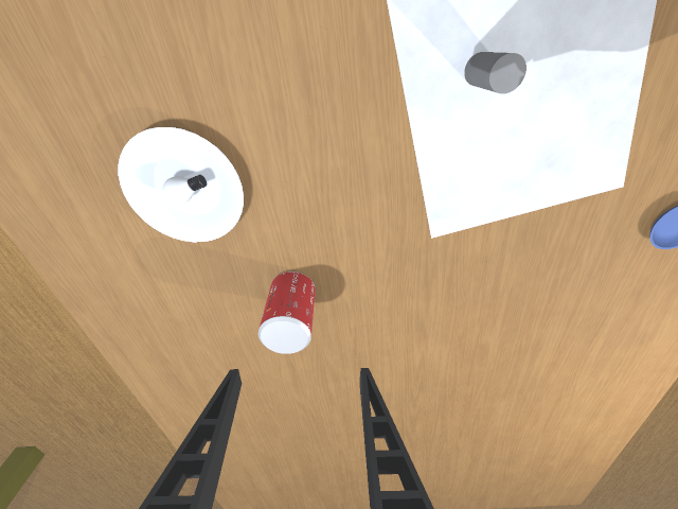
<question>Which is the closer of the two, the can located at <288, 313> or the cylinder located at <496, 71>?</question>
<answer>The cylinder.</answer>
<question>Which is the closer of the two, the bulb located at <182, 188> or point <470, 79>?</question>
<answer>Point <470, 79>.</answer>
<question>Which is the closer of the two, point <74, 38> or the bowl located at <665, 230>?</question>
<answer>Point <74, 38>.</answer>
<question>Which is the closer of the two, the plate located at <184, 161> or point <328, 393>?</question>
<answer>The plate located at <184, 161>.</answer>
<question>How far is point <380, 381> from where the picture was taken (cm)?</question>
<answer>Approx. 67.5 cm.</answer>
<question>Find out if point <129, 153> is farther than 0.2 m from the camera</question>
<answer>Yes.</answer>
